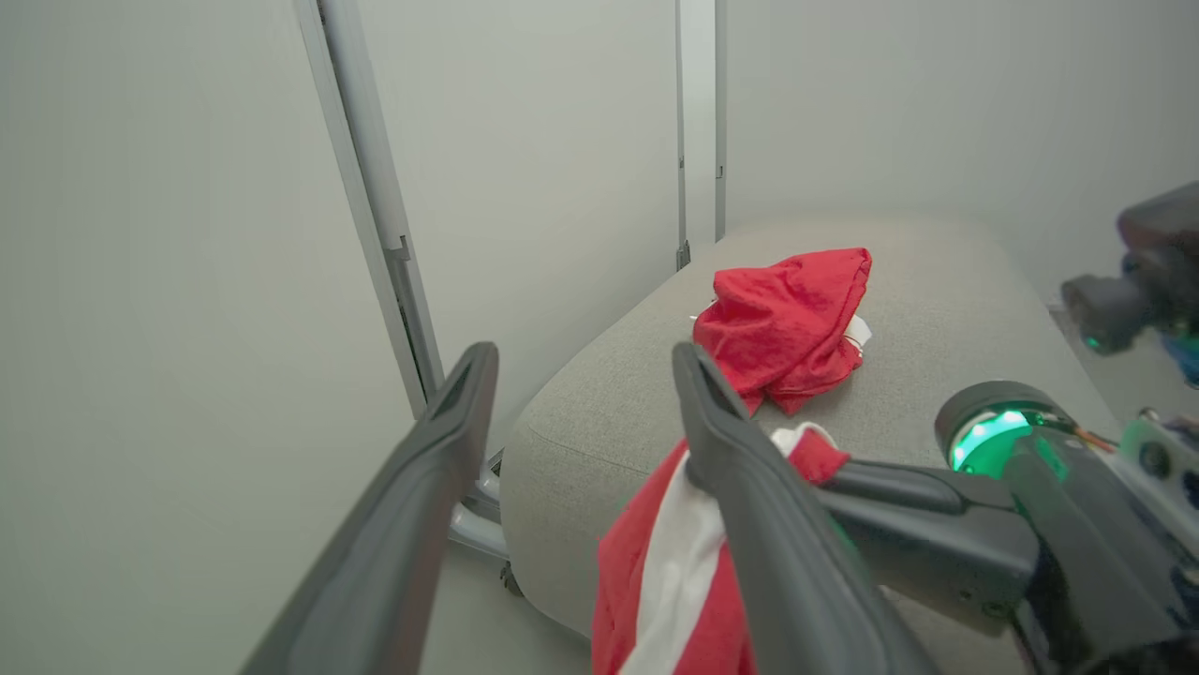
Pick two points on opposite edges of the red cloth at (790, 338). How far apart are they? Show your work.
Actual size ~ 13.1 cm
Edges: (775, 264), (803, 402)
Apparent size = sqrt((803 - 775)**2 + (402 - 264)**2) = 141 px
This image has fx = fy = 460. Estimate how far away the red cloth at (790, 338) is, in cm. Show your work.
Distance = focal length * actual size / apparent size = 460 * 13.1 / 141 = 42.7 cm
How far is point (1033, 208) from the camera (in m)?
1.050
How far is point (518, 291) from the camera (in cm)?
83.8
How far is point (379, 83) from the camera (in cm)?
55.6
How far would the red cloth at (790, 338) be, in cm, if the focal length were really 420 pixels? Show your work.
Distance = focal length * actual size / apparent size = 420 * 13.1 / 141 = 39.0 cm
